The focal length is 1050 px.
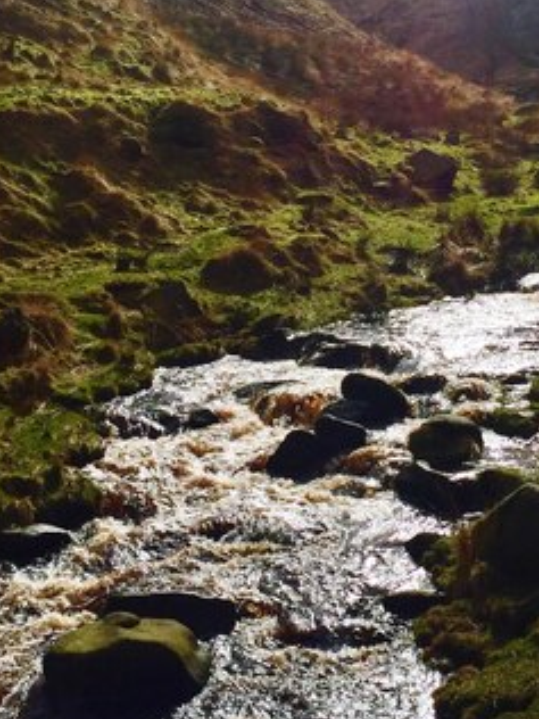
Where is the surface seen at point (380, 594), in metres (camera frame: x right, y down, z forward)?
(1.94, 4.06, 18.45)

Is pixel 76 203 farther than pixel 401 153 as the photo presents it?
No

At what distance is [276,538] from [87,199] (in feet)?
75.1

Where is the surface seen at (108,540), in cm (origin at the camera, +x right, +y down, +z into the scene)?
(-307, 345, 2091)

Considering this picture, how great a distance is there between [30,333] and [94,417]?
375cm

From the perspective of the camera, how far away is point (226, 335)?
3280 centimetres

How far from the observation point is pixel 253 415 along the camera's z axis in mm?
26962

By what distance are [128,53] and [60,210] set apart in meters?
21.6

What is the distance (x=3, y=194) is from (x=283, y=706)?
26.6 meters

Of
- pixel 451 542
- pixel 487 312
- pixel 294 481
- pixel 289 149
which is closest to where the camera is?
pixel 451 542

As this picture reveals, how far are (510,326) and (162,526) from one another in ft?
50.2

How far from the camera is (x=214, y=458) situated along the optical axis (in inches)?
970

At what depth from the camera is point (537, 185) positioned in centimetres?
5124

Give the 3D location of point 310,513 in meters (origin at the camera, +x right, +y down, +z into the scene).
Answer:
(0.85, 3.11, 21.71)

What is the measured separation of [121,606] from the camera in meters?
18.0

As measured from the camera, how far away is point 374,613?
58.9 ft

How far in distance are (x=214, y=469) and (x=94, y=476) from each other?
2613 millimetres

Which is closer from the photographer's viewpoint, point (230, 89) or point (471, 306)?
point (471, 306)

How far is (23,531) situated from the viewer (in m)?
20.9

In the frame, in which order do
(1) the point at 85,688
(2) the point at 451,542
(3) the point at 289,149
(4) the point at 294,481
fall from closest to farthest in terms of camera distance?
(1) the point at 85,688 → (2) the point at 451,542 → (4) the point at 294,481 → (3) the point at 289,149

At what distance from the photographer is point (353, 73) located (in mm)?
72559

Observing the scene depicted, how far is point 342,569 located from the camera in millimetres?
19386

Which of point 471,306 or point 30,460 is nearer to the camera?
point 30,460
